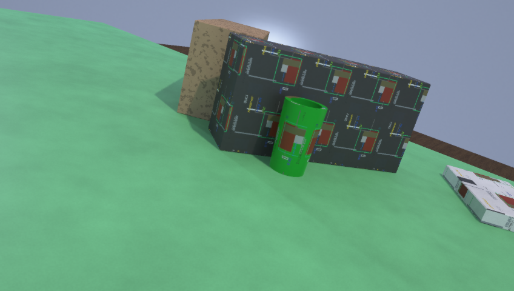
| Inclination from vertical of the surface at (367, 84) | 0 degrees |
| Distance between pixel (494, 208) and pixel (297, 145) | 18.6 centimeters |
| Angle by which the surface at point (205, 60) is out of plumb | 0 degrees |
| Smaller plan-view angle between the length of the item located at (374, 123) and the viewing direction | 68 degrees |
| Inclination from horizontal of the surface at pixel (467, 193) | 89 degrees |
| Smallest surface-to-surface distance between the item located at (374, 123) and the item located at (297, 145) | 0.5 centimeters |
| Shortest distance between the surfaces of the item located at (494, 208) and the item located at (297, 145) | 15.9 centimeters |
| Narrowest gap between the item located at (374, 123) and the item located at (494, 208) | 6.2 centimeters |
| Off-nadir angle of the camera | 72 degrees |
